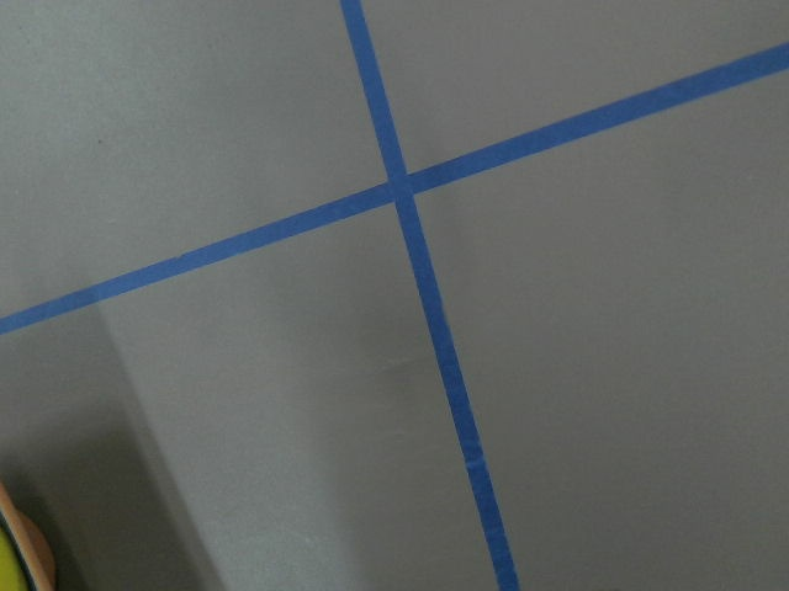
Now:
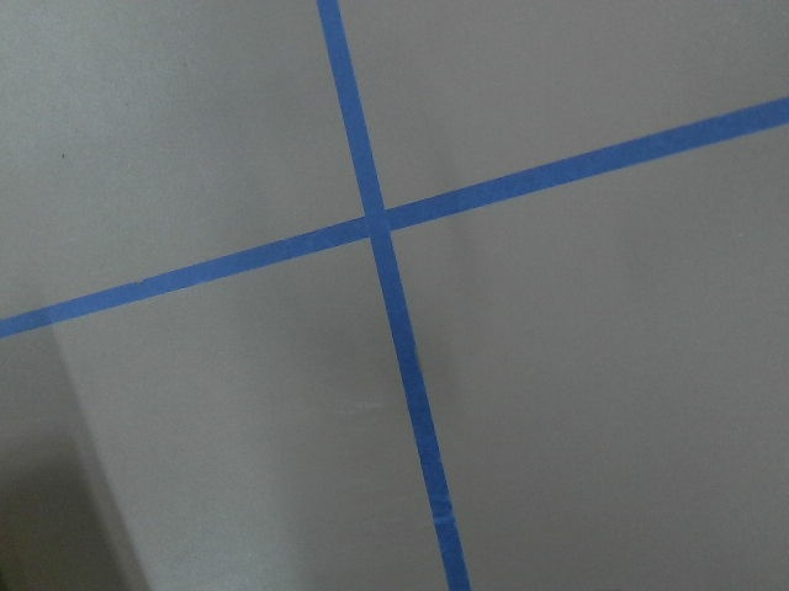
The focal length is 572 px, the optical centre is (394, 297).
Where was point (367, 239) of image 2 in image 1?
[392, 203]
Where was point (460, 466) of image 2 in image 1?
[489, 413]
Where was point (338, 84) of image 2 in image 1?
[357, 56]
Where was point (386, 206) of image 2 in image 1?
[408, 170]
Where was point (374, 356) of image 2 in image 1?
[403, 314]
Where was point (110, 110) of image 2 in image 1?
[141, 95]
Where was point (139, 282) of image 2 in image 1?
[178, 257]
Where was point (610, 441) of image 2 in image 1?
[632, 382]
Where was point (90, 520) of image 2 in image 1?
[144, 482]
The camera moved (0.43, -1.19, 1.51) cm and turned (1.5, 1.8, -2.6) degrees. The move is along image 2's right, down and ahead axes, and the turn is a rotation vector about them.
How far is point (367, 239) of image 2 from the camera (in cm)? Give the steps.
Match in image 1: (392, 203)
Lens distortion: small
With the camera's turn undone = (392, 203) rotated by (-1.5, -1.8, 2.6) degrees = (378, 218)
Disparity in y = 218 - 239 = -21 px
Pixels from centre = 218 - 297 = -79 px
Depth = (focal length * move down - pixels from centre * move ahead) / disparity = (572 * (-1.19) - (-79) * 1.51) / (-21) = (-680.68 - (-119.29)) / (-21) = -561.39 / (-21) = 26.7 cm
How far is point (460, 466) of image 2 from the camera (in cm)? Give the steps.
Match in image 1: (489, 413)
Lens distortion: small
With the camera's turn undone = (489, 413) rotated by (-1.5, -1.8, 2.6) degrees = (465, 432)
Disparity in y = 432 - 466 = -34 px
Pixels from centre = 432 - 297 = 135 px
Depth = (focal length * move down - pixels from centre * move ahead) / disparity = (572 * (-1.19) - 135 * 1.51) / (-34) = (-680.68 - 203.85) / (-34) = -884.53 / (-34) = 26.0 cm
